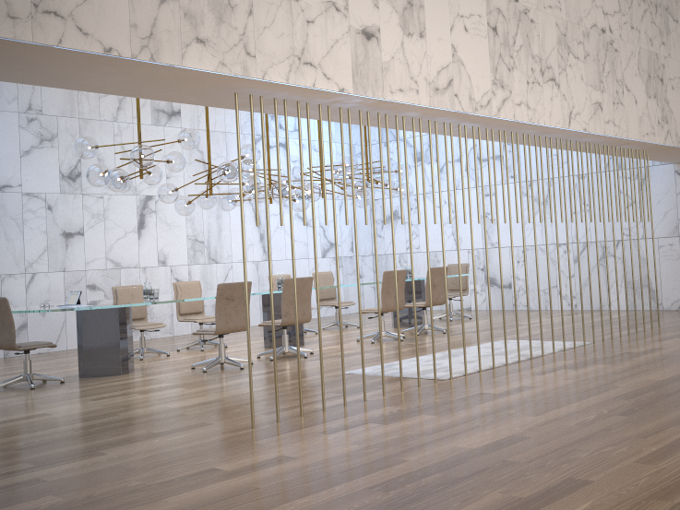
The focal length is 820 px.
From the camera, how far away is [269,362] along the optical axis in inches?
389

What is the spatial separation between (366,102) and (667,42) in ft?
20.8

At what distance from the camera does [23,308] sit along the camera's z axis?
9.53 meters

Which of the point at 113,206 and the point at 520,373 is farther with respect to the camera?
the point at 113,206

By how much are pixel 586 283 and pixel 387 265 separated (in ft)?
15.8

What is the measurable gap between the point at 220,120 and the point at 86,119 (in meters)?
2.78

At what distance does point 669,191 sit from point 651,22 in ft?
12.5

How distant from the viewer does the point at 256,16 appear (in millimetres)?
5811

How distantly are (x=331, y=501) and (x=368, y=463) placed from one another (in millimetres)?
726

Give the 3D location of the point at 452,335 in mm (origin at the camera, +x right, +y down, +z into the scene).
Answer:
(1635, 1163, 11863)

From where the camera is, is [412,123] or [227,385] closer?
[412,123]

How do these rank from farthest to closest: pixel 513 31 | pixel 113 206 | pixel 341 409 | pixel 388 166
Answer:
pixel 113 206, pixel 513 31, pixel 388 166, pixel 341 409

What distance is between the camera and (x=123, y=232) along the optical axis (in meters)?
14.0

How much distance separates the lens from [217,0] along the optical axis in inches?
219

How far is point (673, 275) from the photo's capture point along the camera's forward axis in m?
13.7

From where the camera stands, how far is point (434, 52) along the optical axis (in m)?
7.30

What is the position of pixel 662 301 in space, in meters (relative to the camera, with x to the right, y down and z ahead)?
(5.55, 0.79, 13.88)

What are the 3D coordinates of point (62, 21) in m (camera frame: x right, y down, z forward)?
(-1.61, -1.35, 4.76)

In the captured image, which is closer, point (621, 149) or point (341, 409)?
point (341, 409)

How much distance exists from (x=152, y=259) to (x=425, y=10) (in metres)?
8.54

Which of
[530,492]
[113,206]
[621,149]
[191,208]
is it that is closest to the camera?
[530,492]

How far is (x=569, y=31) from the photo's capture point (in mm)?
9151

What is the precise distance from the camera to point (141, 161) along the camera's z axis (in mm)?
9566
